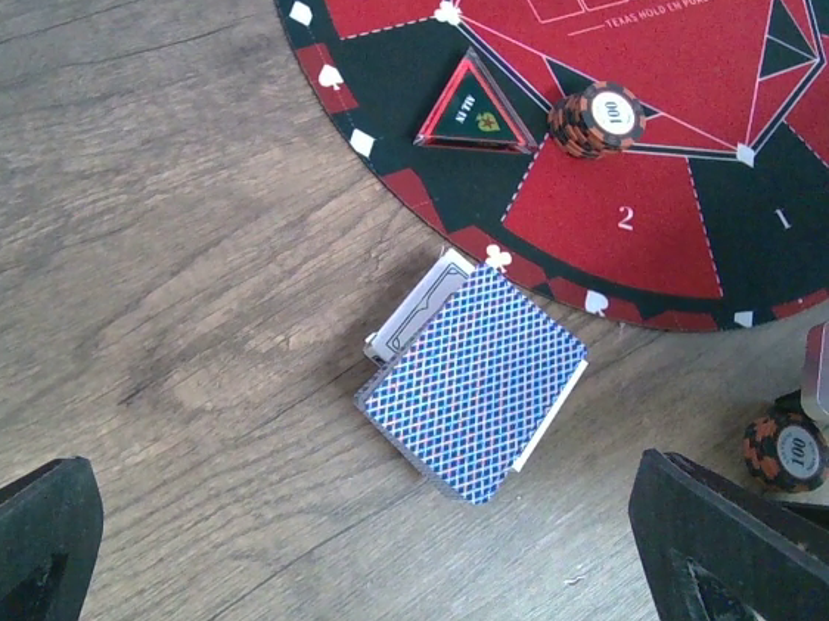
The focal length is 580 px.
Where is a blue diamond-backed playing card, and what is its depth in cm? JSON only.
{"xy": [469, 397], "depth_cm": 24.5}
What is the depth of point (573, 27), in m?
0.36
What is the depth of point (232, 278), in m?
0.28
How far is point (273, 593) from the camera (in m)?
0.24
